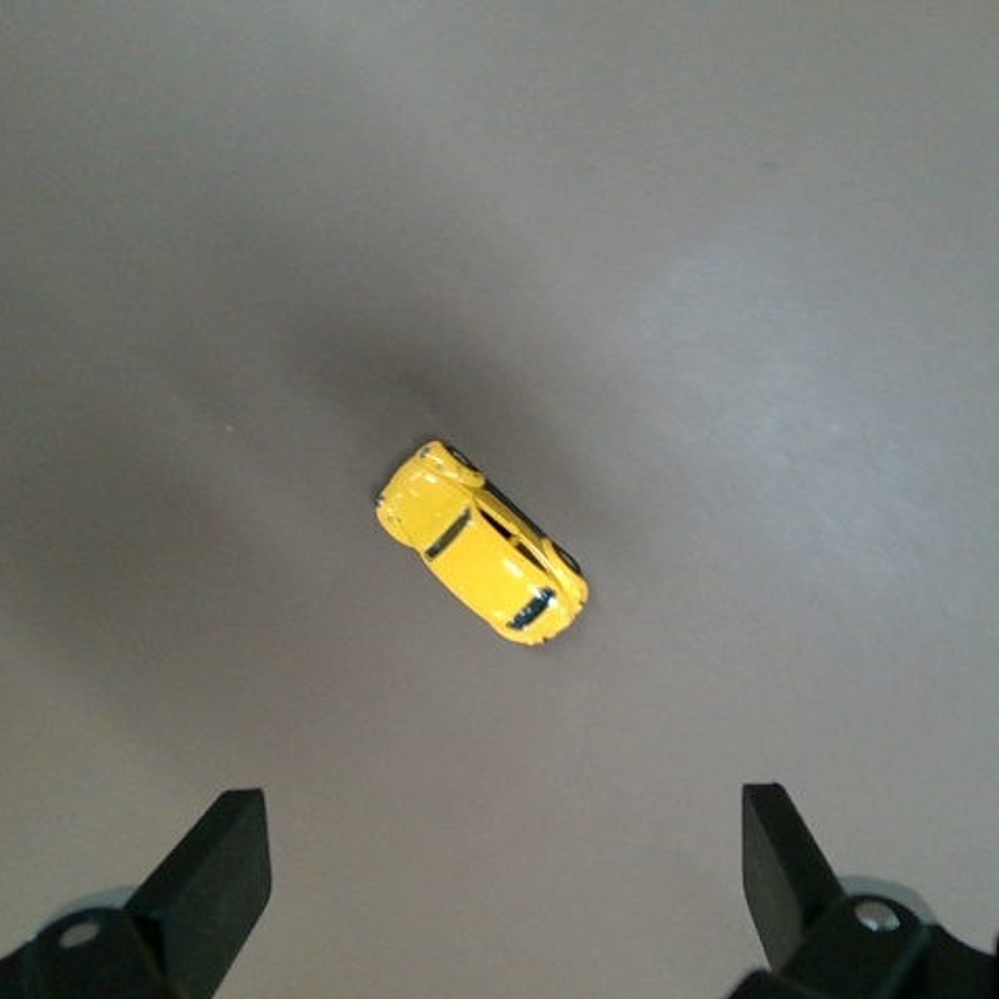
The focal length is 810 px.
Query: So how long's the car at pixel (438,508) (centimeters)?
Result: Maybe 10.1 cm.
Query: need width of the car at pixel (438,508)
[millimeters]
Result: Approximately 44 mm.
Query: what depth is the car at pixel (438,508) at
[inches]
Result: Somewhere near 13.6 in.
